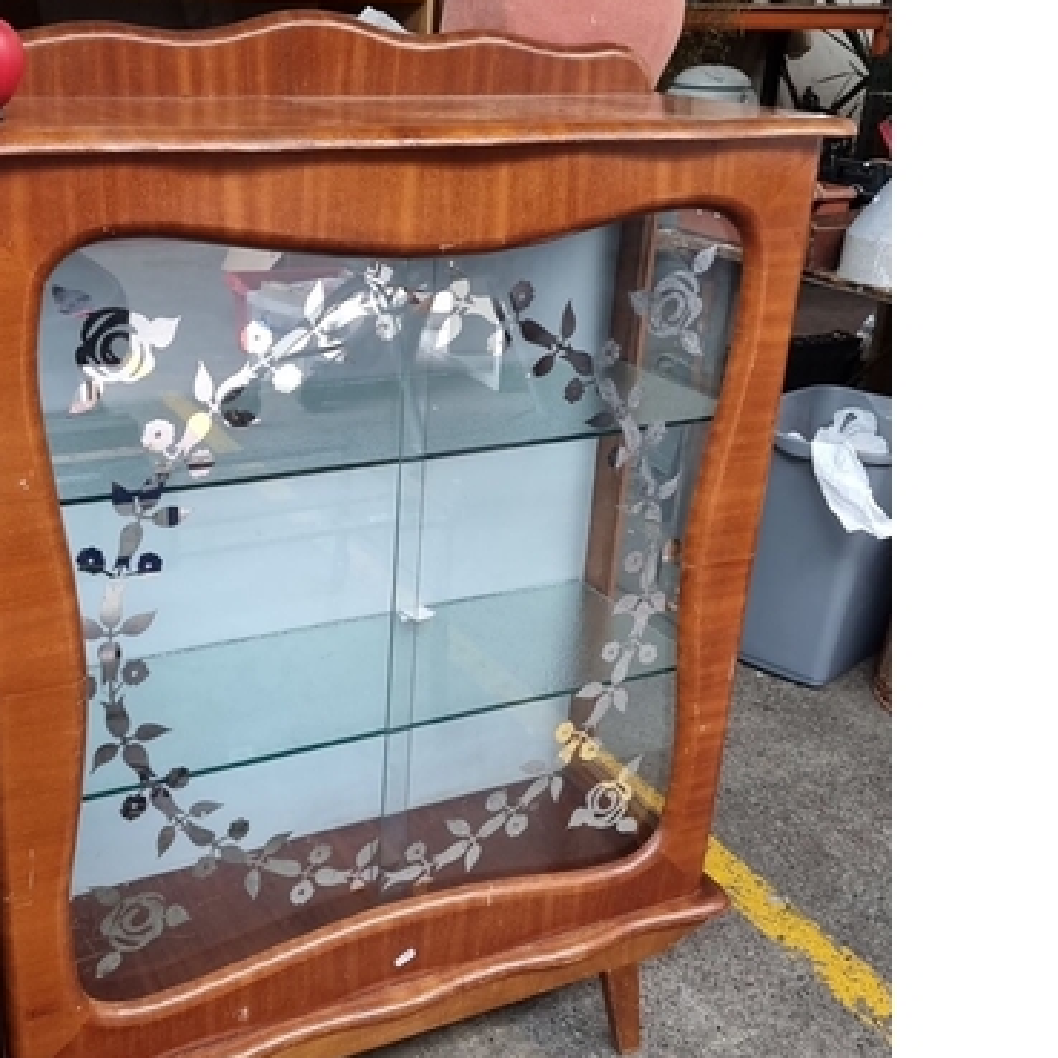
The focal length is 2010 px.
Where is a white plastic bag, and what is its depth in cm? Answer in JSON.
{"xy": [850, 471], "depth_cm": 280.3}
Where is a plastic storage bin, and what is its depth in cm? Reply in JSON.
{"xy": [818, 554], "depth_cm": 290.1}
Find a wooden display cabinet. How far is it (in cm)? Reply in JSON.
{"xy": [328, 537], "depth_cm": 198.7}
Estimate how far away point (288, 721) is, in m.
2.02
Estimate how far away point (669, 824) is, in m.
2.11
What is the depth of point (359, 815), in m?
2.06
